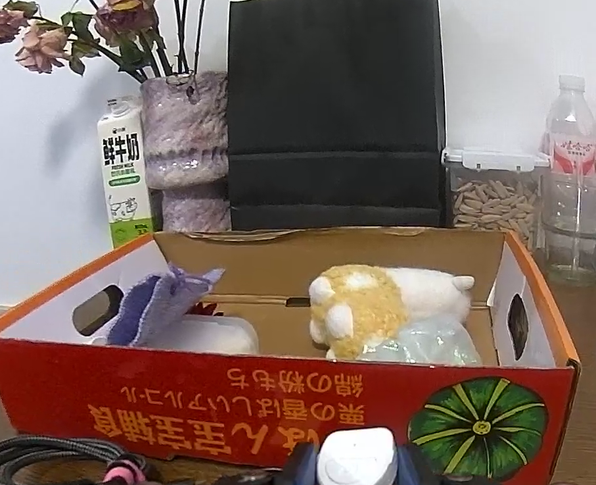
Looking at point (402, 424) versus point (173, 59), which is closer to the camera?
point (402, 424)

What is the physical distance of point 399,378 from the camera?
0.185 metres

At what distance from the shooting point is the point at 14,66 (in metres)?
0.858

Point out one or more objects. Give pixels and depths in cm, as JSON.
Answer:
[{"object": "white container", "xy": [218, 335], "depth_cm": 29.2}, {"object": "seed jar", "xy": [494, 193], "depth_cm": 50.5}, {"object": "red cardboard box", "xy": [225, 391], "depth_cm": 21.0}, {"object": "yellow-and-white plush toy", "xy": [363, 305], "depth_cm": 29.4}, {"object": "black paper bag", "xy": [336, 108], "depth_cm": 54.6}]

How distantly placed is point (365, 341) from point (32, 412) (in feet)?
0.699

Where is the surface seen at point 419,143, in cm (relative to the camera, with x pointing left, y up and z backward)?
(-12.8, 11.1, -51.5)

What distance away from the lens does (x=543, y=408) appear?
0.173 m

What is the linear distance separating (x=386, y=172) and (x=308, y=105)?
121 mm

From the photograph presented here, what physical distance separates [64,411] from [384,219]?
400mm

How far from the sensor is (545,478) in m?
0.182

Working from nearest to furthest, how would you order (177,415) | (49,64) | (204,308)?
(177,415), (204,308), (49,64)

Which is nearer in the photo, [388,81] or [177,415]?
[177,415]

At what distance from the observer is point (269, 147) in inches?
23.07

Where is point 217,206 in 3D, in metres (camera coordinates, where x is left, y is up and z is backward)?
(0.110, 0.051, -0.660)

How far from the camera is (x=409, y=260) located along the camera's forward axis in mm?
405

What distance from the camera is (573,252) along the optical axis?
1.490ft

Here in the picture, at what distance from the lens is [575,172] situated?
495mm

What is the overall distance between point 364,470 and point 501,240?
0.303 metres
